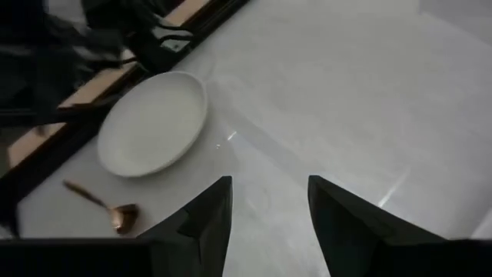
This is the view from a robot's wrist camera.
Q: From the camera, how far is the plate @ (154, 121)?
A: It's 41.1 cm away.
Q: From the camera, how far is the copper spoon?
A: It's 32.3 cm away.
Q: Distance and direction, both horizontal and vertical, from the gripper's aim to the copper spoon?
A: Translate 17.2 cm left and 14.9 cm down.
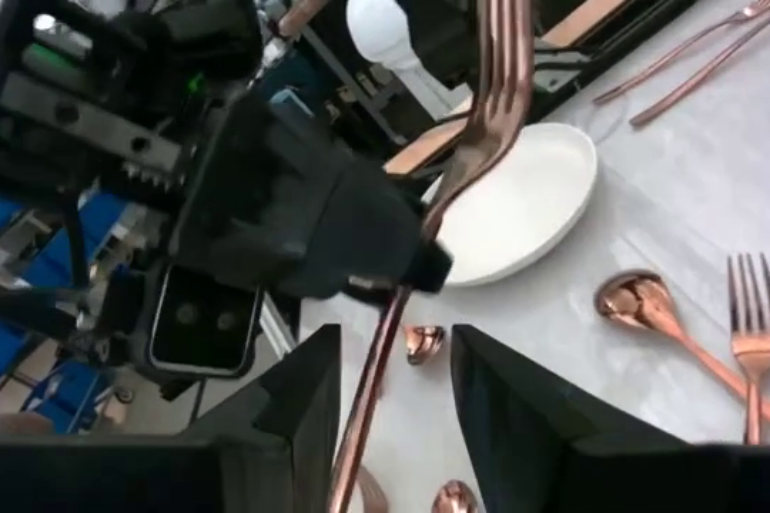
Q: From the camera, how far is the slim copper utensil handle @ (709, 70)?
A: It's 38.0 cm away.
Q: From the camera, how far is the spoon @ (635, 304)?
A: It's 29.1 cm away.
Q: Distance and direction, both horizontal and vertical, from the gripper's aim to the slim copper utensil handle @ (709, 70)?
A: Translate 28.5 cm right and 6.9 cm up.
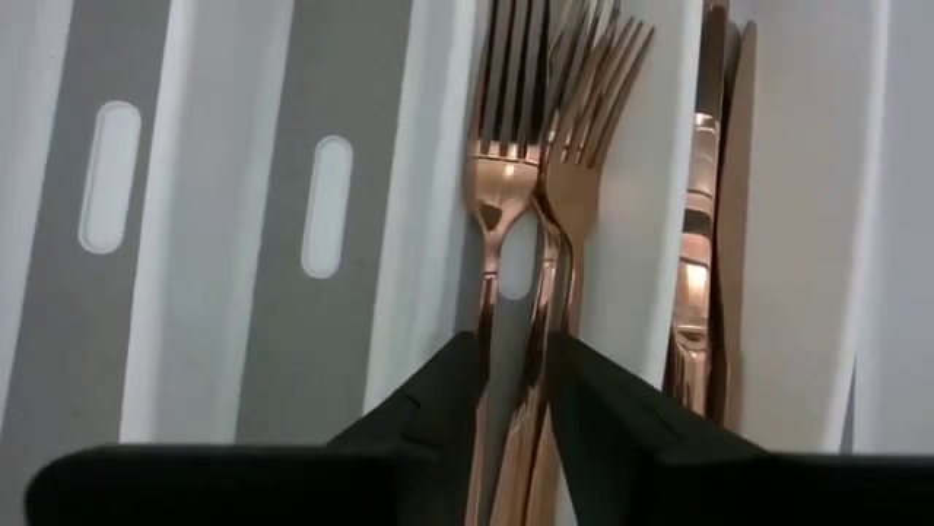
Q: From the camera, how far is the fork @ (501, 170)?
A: It's 12.4 cm away.
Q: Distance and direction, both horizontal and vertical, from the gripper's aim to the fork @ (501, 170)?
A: Translate 0.2 cm left and 3.5 cm up.
